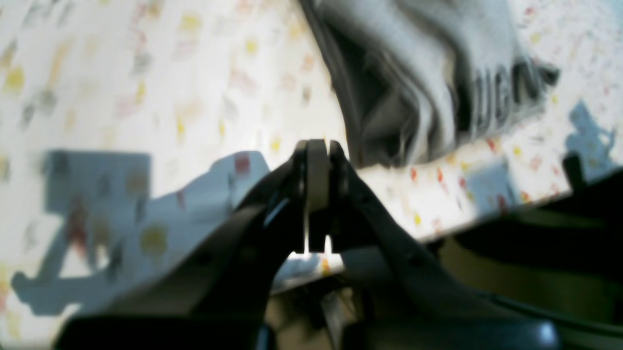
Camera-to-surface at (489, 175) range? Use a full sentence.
From the lens, the surface at (489, 175) is about 24.1 centimetres away.
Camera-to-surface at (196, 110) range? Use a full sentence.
From the lens, the surface at (196, 110) is about 16.1 centimetres away.
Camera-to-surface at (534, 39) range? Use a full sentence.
From the lens, the surface at (534, 39) is about 28.7 centimetres away.
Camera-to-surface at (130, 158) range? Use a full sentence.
From the lens, the surface at (130, 158) is about 14.7 centimetres away.
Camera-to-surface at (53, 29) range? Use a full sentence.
From the lens, the surface at (53, 29) is about 13.9 centimetres away.
